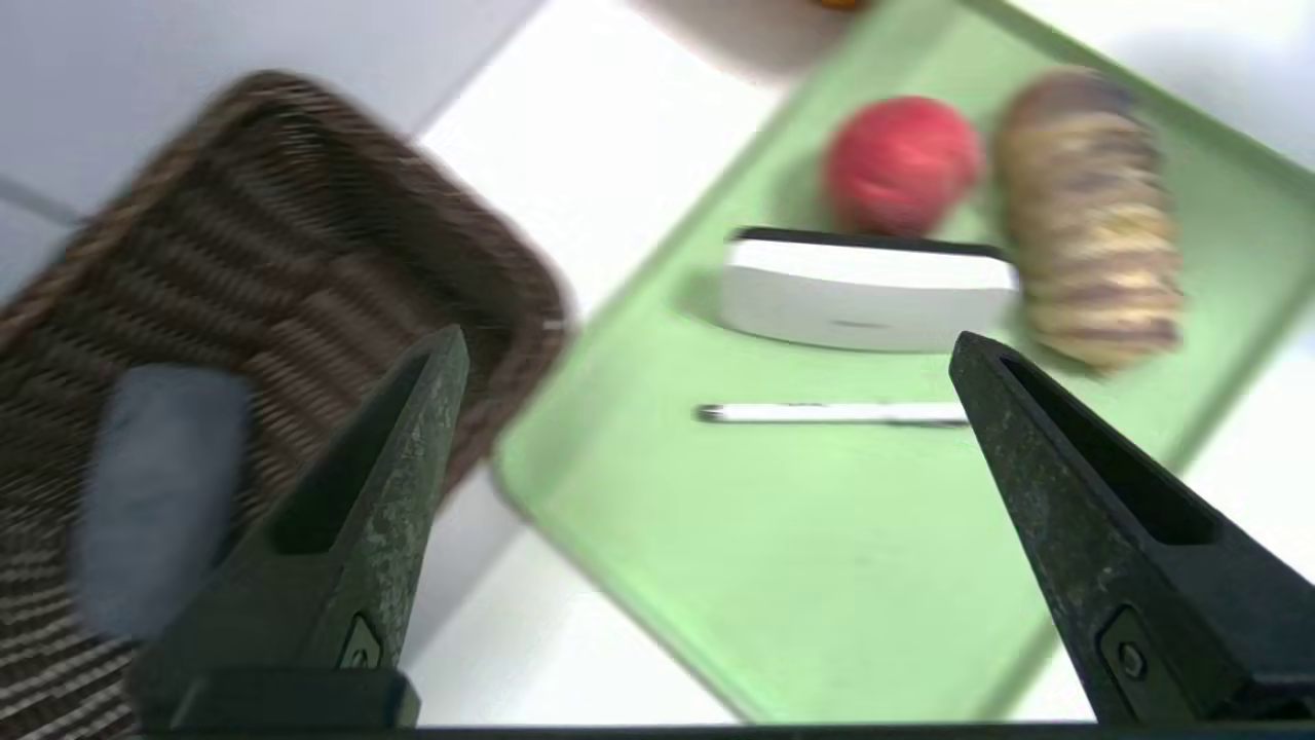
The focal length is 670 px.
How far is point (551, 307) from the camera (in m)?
0.256
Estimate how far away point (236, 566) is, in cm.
7.1
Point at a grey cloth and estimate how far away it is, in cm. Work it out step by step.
Position in the image: (159, 494)
Endpoints: (121, 638), (192, 367)
Apparent size = sqrt((192 - 121)**2 + (638 - 367)**2) = 280 px
Actual size ~ 12.2 cm
Distance from the camera = focal length * actual size / apparent size = 670 * 12.2 / 280 = 29.2 cm
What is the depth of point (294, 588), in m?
0.069
